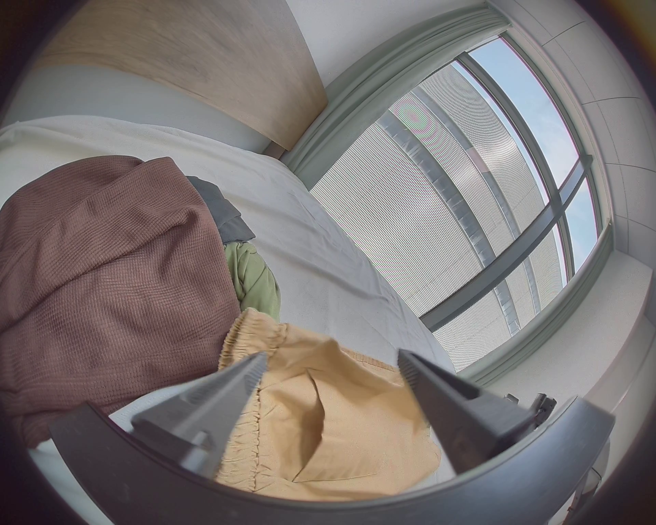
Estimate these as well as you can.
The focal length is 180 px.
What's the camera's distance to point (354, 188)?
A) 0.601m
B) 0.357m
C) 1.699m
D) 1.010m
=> D) 1.010m
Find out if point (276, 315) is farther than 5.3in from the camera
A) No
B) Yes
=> B) Yes
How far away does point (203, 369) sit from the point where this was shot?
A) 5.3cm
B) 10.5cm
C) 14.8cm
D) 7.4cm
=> B) 10.5cm
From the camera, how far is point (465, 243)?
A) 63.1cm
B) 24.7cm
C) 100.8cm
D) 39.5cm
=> C) 100.8cm
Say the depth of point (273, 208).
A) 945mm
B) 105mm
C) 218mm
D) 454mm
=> D) 454mm
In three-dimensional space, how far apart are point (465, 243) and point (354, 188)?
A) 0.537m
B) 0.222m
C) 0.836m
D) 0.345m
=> C) 0.836m
